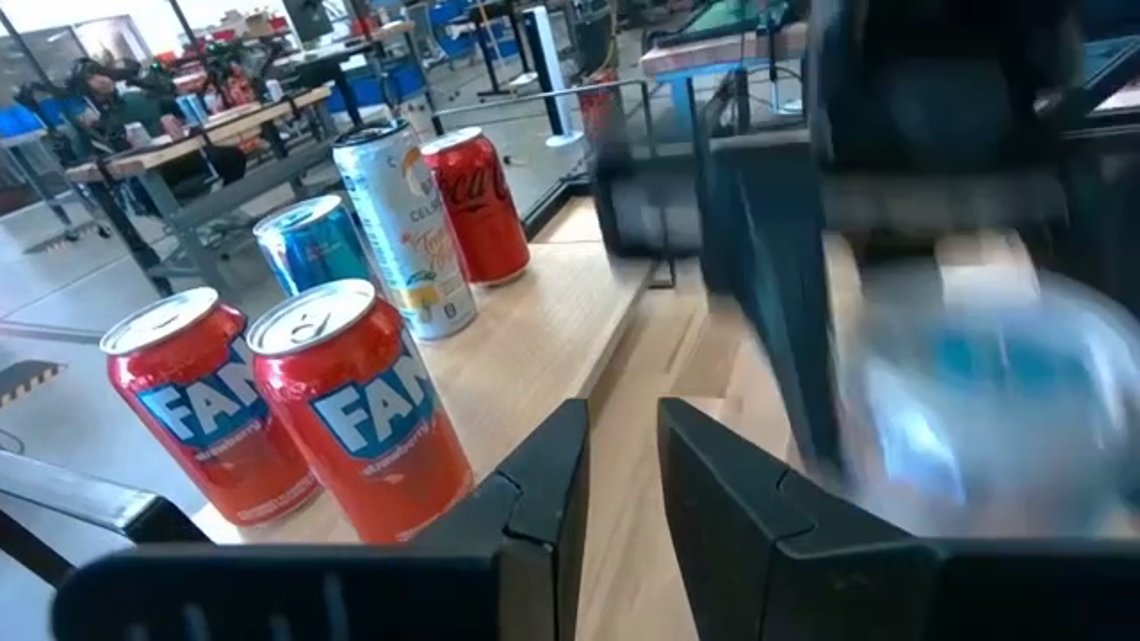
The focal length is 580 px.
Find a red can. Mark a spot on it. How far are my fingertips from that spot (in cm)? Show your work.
Where the fingertips would meet: at (627, 426), depth ≈ 11.0 cm
Red can: at (175, 349), depth ≈ 25.8 cm
Ahead = object depth − fingertip depth = 25.8 − 11.0 = 14.8 cm
Right of the fingertips ≈ -19.0 cm
Down from the fingertips ≈ -0.8 cm
Distance = √(ahead² + right² + down²) = √(14.8² + (-19.0)² + (-0.8)²) = 24.1 cm
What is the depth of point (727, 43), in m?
1.595
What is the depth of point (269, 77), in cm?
356.8
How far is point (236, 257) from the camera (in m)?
3.725
